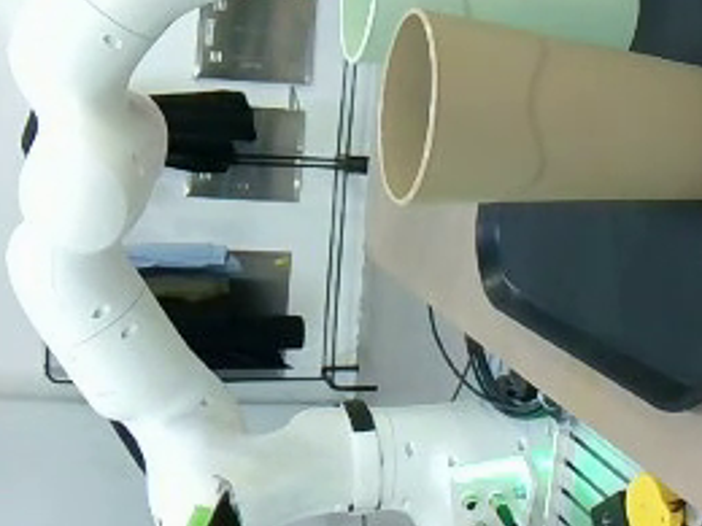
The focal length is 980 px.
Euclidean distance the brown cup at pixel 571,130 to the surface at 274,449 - 24 inches
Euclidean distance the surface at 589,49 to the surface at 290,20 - 157 inches
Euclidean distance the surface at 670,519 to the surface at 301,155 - 146 inches
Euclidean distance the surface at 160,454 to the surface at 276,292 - 140 inches
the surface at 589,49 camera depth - 16 inches
